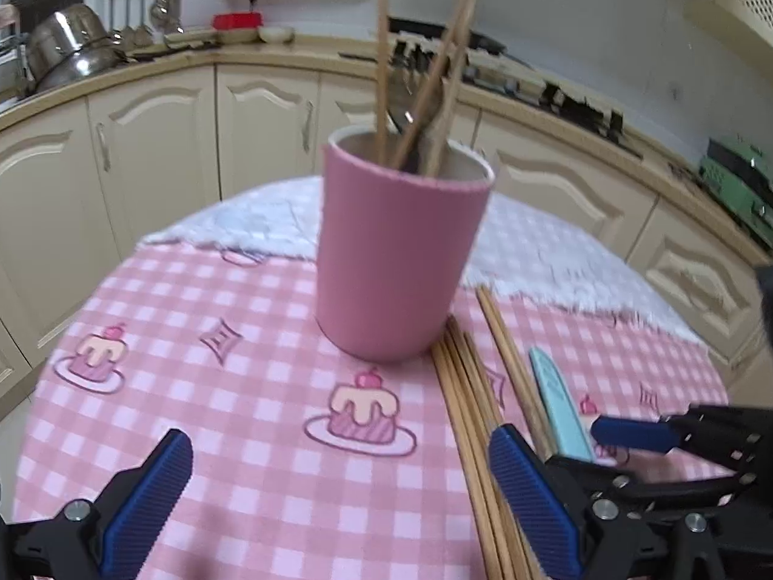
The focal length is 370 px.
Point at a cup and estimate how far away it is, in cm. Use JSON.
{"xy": [398, 233], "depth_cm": 15.3}
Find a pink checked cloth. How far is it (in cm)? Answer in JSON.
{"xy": [313, 571], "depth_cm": 12.9}
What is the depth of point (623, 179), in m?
0.53
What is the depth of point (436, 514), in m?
0.15
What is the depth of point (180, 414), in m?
0.17
